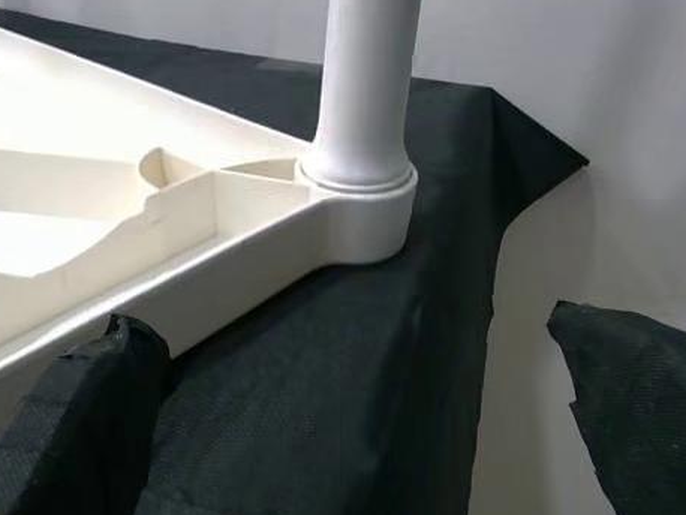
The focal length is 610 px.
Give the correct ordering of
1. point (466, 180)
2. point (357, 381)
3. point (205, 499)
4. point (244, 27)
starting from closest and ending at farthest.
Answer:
point (205, 499), point (357, 381), point (466, 180), point (244, 27)

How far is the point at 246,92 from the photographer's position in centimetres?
52.6

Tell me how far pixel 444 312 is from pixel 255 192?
10.9 cm

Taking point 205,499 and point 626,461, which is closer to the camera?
point 626,461

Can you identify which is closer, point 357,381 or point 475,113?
point 357,381

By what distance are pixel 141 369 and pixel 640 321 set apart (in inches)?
2.89

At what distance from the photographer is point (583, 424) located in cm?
9.7

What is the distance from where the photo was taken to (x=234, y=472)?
196mm

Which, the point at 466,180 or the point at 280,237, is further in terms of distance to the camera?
the point at 466,180

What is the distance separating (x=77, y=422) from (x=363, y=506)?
0.458ft

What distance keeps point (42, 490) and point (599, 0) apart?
0.536 meters

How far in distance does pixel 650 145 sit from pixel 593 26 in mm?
113

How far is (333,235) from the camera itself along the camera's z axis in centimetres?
29.3

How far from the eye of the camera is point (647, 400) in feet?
0.260

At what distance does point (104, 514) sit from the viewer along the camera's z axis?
0.247ft

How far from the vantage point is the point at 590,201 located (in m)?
0.566

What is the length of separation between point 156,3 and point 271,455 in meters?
0.561

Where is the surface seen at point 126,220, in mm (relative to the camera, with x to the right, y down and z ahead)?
(-92, -16, 259)

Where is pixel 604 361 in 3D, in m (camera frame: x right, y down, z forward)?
(0.038, 0.015, 0.091)

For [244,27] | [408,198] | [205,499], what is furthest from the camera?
[244,27]

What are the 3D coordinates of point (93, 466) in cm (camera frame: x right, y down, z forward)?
(-3.0, 2.5, 7.3)

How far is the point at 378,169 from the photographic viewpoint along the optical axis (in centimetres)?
28.5

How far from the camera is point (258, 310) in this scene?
0.880 feet
